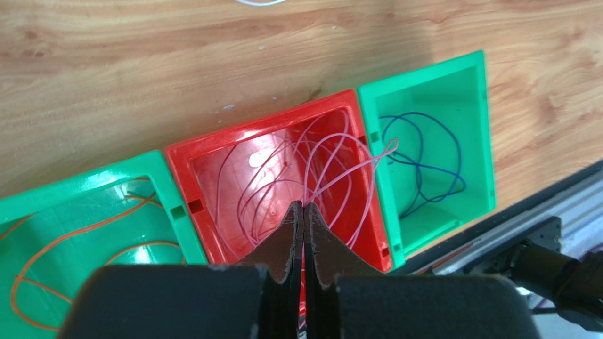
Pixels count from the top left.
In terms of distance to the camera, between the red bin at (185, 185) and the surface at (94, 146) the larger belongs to the surface at (94, 146).
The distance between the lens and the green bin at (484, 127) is 250 millimeters.
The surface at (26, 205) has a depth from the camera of 135 millimeters.
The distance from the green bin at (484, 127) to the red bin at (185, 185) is 233 millimeters.
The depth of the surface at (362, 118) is 202 millimeters.
